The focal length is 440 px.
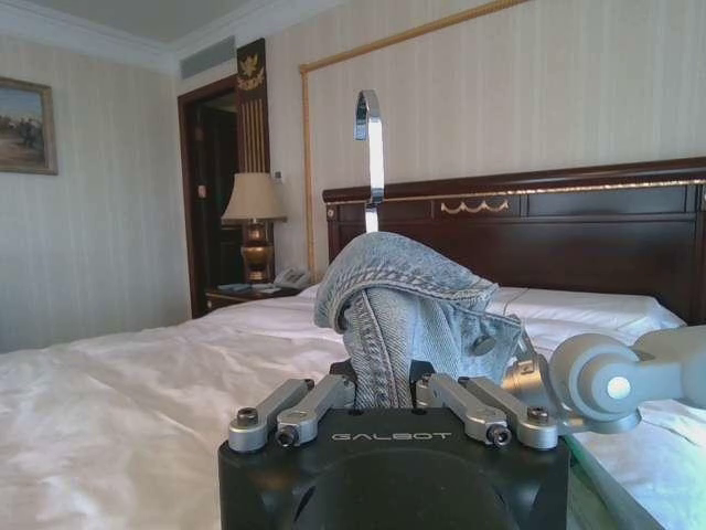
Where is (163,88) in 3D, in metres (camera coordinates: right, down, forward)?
(-1.606, -1.538, 3.645)

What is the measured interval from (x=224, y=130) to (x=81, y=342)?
2.768 m

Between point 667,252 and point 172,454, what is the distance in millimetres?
1833

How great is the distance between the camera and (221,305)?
2618 millimetres

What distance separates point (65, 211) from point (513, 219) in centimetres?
304.8

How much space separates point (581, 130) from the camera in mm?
1841

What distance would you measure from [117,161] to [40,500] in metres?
3.330

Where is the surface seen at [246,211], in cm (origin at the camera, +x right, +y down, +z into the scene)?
(-66.6, -37.0, 269.3)

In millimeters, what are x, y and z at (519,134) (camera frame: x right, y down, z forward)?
(762, -634, 2004)

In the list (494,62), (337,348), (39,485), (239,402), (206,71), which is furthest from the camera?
(206,71)

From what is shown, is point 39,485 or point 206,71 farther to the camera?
point 206,71

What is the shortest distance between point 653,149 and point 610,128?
0.182 m

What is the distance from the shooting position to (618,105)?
1.749 m

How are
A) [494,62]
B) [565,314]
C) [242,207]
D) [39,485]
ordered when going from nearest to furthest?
[39,485]
[565,314]
[494,62]
[242,207]

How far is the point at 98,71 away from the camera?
3.249m

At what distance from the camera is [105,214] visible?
3.343 metres

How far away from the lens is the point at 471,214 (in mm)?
2152

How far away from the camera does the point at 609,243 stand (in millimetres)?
1799

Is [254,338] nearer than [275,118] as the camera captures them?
Yes

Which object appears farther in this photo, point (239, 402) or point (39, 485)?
point (239, 402)

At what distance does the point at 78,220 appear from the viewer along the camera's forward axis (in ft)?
10.509

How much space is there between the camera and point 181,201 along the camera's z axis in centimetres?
381.5

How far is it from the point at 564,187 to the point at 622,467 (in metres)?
1.429
